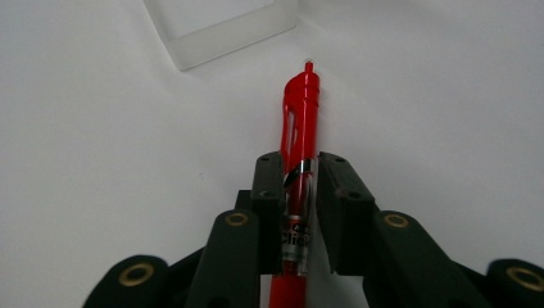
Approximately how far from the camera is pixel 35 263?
0.355 ft

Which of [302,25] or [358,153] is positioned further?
[302,25]

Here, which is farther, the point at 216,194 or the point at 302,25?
the point at 302,25

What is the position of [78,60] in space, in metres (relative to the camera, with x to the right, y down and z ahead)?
(-0.106, -0.051, 0.152)

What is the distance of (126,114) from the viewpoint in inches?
5.36

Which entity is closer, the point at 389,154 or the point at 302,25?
the point at 389,154

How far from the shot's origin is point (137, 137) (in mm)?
130

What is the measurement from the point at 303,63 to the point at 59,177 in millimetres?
127

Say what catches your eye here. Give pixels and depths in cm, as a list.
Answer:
- case [218, 25]: 13.5 cm
- red pen [302, 109]: 10.3 cm

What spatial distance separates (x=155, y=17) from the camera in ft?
0.539

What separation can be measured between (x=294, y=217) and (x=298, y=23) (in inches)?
4.62

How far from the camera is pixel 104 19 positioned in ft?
0.543

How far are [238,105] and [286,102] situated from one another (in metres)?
0.031

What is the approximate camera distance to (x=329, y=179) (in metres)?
0.080

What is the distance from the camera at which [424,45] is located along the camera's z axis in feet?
0.486

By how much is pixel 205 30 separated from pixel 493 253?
0.505 feet

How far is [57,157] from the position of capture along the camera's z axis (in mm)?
128

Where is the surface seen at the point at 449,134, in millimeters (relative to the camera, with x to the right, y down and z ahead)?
(81, -9, 126)
